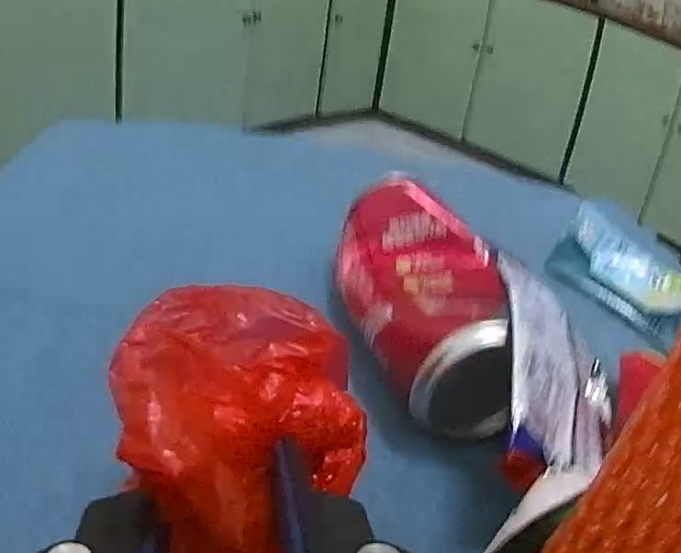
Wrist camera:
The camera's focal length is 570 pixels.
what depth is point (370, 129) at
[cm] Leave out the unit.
243.8
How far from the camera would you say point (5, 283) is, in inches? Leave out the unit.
9.8
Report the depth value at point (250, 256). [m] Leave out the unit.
0.314
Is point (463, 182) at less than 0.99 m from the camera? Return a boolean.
true
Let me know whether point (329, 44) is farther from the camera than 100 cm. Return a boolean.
true
